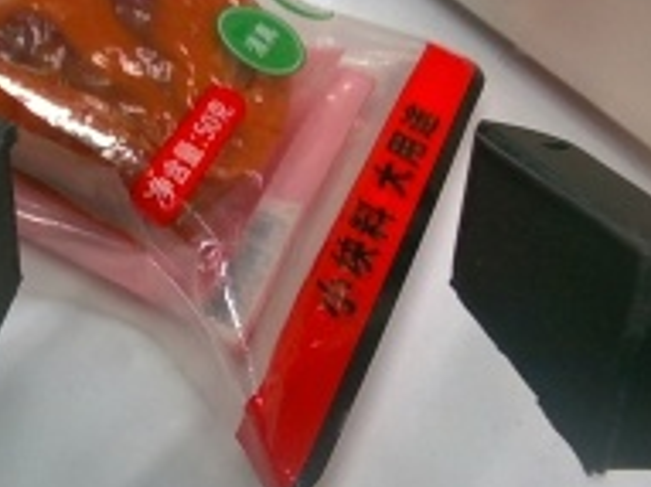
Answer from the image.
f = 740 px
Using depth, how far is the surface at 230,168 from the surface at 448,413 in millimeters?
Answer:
~55 mm
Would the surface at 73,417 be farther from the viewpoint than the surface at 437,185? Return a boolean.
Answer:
false
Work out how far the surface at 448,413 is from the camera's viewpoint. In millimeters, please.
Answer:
~130 mm
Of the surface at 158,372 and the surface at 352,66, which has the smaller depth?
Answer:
the surface at 158,372
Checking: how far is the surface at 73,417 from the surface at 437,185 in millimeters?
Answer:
~77 mm
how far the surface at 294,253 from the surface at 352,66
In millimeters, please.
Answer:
~49 mm
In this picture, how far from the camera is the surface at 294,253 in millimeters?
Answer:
~119 mm
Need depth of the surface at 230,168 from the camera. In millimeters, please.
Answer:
~117 mm
